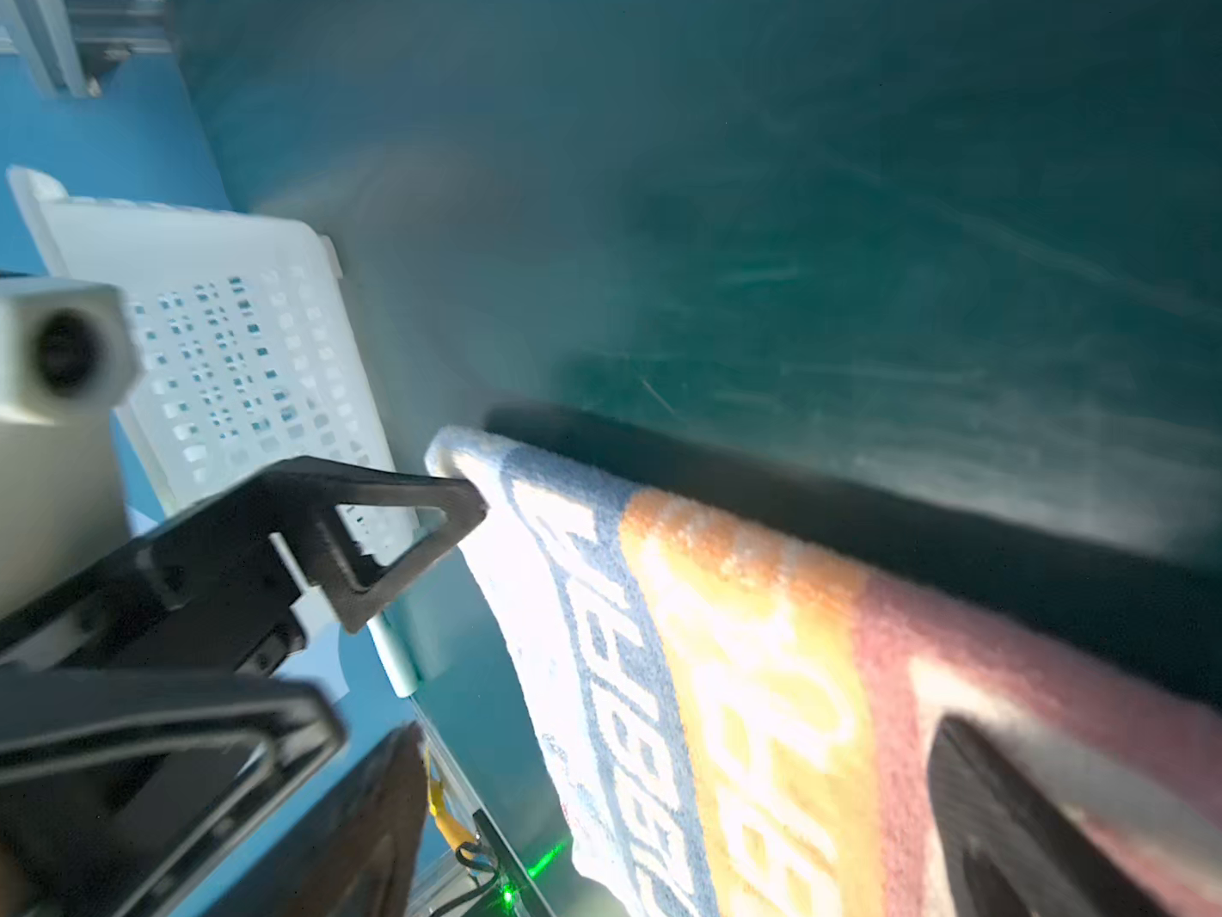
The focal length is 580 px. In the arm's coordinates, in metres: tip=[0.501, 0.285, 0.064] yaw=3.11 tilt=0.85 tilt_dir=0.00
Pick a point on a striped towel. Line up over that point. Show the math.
Striped towel: at (742, 677)
Spot straight below the gripper: (777, 651)
Gap right in the image ≈ -0.009 m
Gap up in the image ≈ -0.014 m
Image right, in the arm's axes = (cos(yaw), sin(yaw)) = (cos(3.11), sin(3.11)) = (-1.000, 0.032)
Image up, in the arm's axes = (-sin(yaw), cos(yaw)) = (-0.032, -1.000)
Move = gap right × image right + gap up × image up = -0.009 × (-1.000, 0.032) + (-0.014) × (-0.032, -1.000) = (0.009, 0.014) m
New position = tip + move = (0.501, 0.285) + (0.009, 0.014) = (0.510, 0.299) m
Distance to move = √(0.009² + 0.014²) = 0.017 m
Lined up before moving (within 0.02 m)? 0.017 < 0.02, so yes
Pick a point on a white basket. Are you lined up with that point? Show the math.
White basket: at (249, 390)
Spot straight below the gripper: (777, 651)
Gap right in the image ≈ -0.276 m
Gap up in the image ≈ -0.028 m (as if seen from straight overhead; perspective puts the point's pixel above the landing spot)
Image right, in the arm's axes = (cos(yaw), sin(yaw)) = (cos(3.11), sin(3.11)) = (-1.000, 0.032)
Image up, in the arm's axes = (-sin(yaw), cos(yaw)) = (-0.032, -1.000)
Move = gap right × image right + gap up × image up = -0.276 × (-1.000, 0.032) + (-0.028) × (-0.032, -1.000) = (0.277, 0.019) m
New position = tip + move = (0.501, 0.285) + (0.277, 0.019) = (0.778, 0.304) m
Distance to move = √(0.277² + 0.019²) = 0.278 m
Lined up (within 0.02 m)? 0.278 ≥ 0.02, so no
